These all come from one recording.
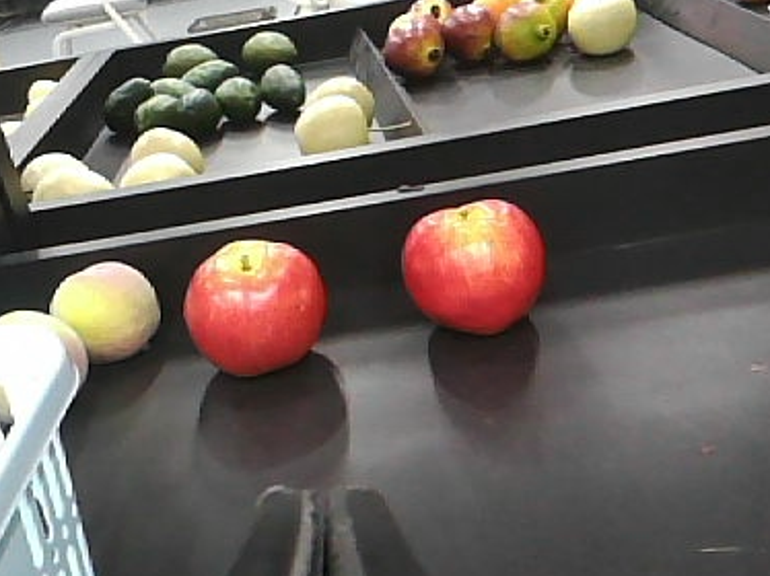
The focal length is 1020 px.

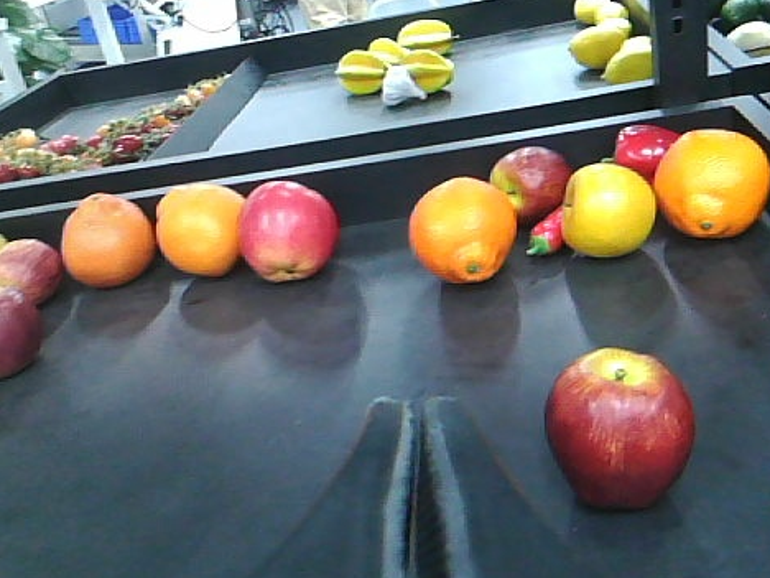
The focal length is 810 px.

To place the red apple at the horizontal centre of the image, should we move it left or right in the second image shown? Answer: left
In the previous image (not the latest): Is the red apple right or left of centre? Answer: left
